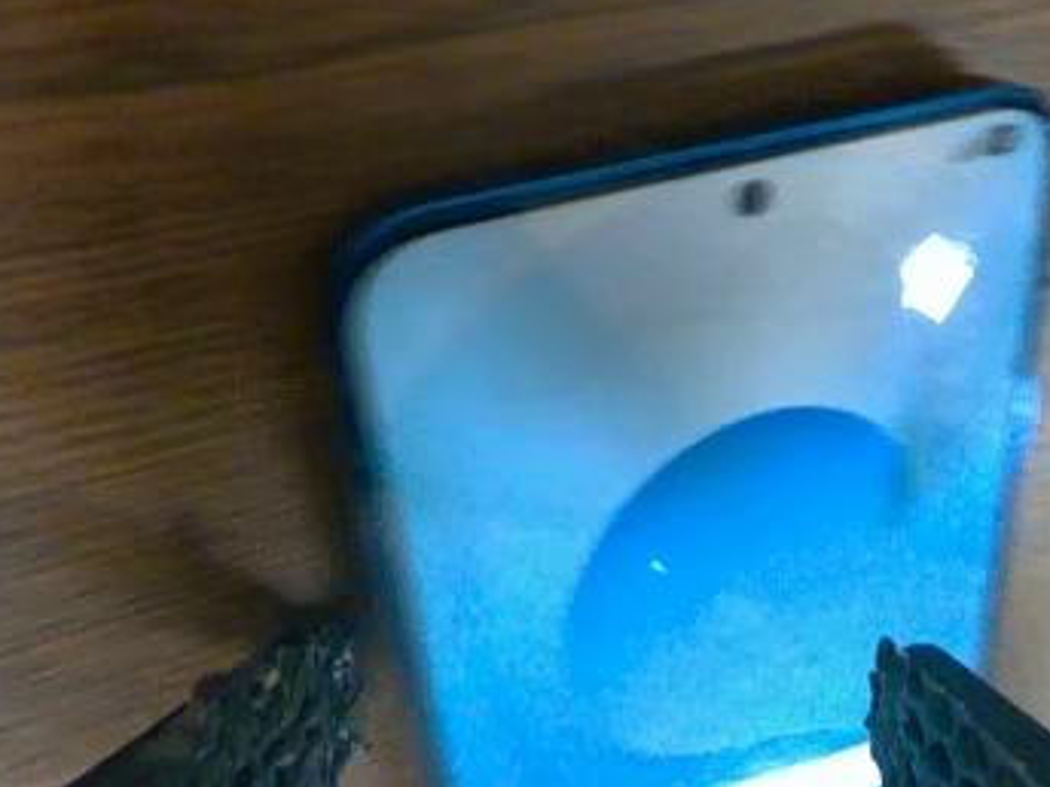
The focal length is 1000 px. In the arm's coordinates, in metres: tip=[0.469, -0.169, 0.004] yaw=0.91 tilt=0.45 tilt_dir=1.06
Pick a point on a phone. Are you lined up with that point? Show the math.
Phone: at (688, 349)
Going straight down, the gripper lands at: (567, 619)
Gap right in the picture: about 0.014 m
Gap up in the picture: about 0.030 m
Picture right, in the arm's axes = (cos(yaw), sin(yaw)) = (cos(0.91), sin(0.91)) = (0.614, 0.790)
Picture up, in the arm's axes = (-sin(yaw), cos(yaw)) = (-0.790, 0.614)
Move = gap right * picture right + gap up * picture up = 0.014 * (0.614, 0.790) + 0.030 * (-0.790, 0.614) = (-0.015, 0.029) m
Goal = tip + move = (0.469, -0.169) + (-0.015, 0.029) = (0.454, -0.140) m
Length of the move = sqrt((-0.015)^2 + 0.029^2) = 0.033 m
Lined up (within 0.02 m)? 0.033 >= 0.02, so no
